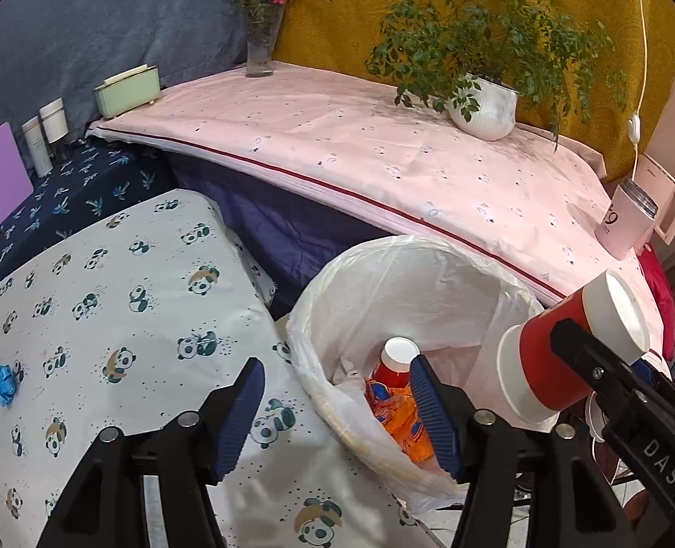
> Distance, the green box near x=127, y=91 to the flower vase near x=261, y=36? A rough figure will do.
They're about 483 mm apart.
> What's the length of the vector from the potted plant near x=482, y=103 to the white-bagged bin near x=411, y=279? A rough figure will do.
Roughly 437 mm in a straight line.
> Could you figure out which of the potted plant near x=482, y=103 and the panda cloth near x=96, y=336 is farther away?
The potted plant is the more distant one.
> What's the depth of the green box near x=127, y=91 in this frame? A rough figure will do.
About 524 mm from the camera.
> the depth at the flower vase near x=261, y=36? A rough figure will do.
It's about 730 mm away.
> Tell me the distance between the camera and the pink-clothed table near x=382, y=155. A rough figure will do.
About 399 mm.
